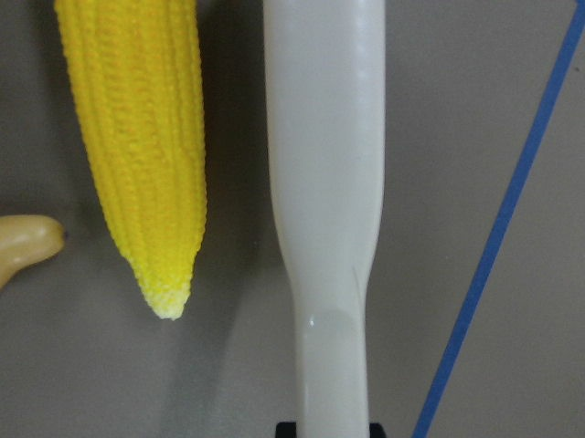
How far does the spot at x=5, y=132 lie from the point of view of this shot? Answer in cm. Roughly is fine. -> I'd estimate 18 centimetres.
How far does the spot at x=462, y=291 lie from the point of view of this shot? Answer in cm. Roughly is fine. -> I'd estimate 26 centimetres.
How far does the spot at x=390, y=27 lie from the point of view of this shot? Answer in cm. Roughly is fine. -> I'd estimate 22 centimetres.
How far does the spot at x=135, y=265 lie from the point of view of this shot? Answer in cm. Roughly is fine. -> I'd estimate 18 centimetres.
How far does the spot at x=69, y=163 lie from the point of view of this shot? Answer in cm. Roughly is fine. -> I'd estimate 19 centimetres.
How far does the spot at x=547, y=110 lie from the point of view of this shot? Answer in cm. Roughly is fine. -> I'd estimate 25 centimetres.
